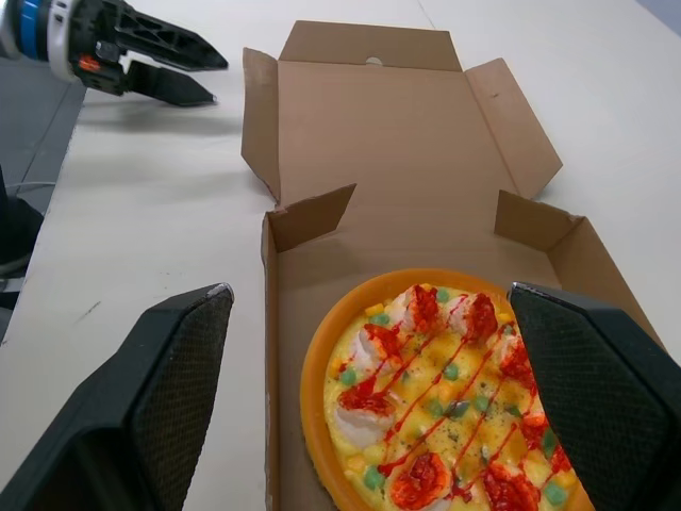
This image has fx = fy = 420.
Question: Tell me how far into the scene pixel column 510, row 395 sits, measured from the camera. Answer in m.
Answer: around 0.238 meters

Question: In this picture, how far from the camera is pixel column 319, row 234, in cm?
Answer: around 30.4 centimeters

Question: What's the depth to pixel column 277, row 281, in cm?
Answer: around 27.6 centimeters

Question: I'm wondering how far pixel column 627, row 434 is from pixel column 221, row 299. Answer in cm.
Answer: around 8.0 centimeters

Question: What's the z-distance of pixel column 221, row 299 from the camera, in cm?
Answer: around 9.5 centimeters

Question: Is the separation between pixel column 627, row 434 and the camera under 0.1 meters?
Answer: yes

